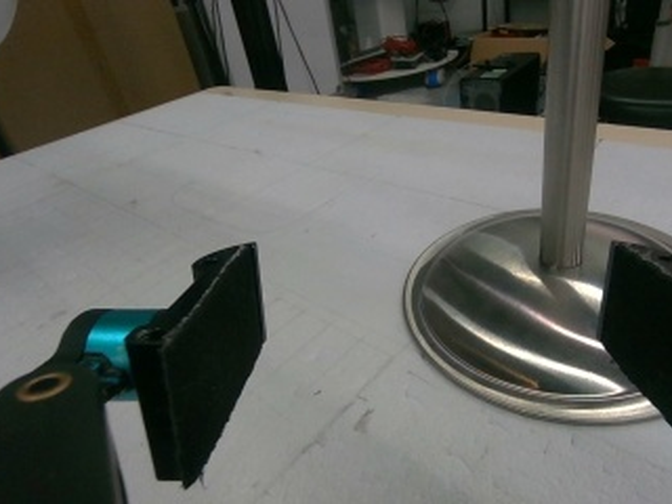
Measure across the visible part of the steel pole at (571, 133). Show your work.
True span ≈ 1.8 cm
Edge pixels: (547, 132), (595, 135)
Span in pixels = √((595 - 547)² + (135 - 132)²) = 48 px
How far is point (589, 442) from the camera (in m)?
0.15
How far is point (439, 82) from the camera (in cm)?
284.2
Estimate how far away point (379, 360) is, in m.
0.20
